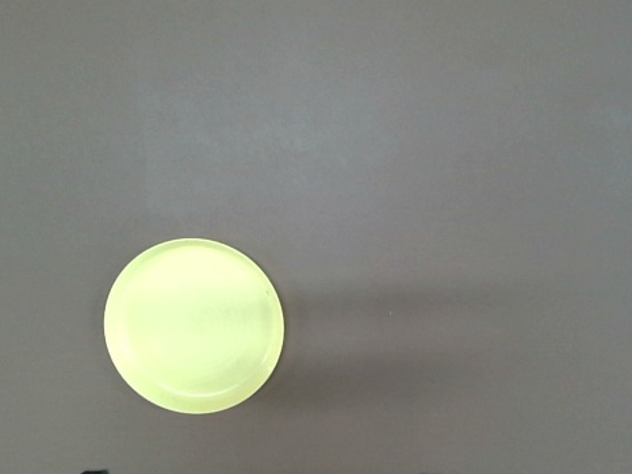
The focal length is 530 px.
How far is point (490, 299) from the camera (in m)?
0.556
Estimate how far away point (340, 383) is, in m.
0.568
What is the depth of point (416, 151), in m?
0.534
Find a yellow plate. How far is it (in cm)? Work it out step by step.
Position in the image: (194, 312)
Endpoints: (104, 325), (283, 325)
Span in pixels = 283 - 104 = 179 px
Real span ~ 18.7 cm
Depth = focal length * real span / span in pixels = 530 * 18.7 / 179 = 55.4 cm
